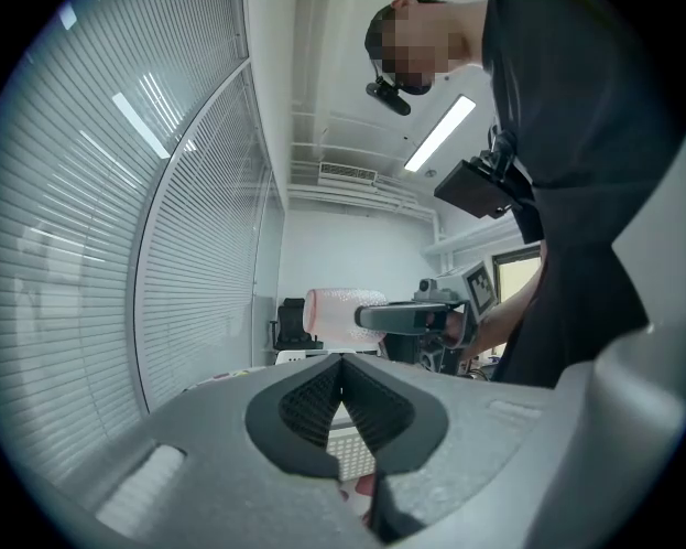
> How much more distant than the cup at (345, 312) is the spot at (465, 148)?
1.69 m
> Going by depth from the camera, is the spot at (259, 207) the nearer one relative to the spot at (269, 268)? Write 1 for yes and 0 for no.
1
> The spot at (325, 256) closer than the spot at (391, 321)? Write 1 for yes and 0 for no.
0
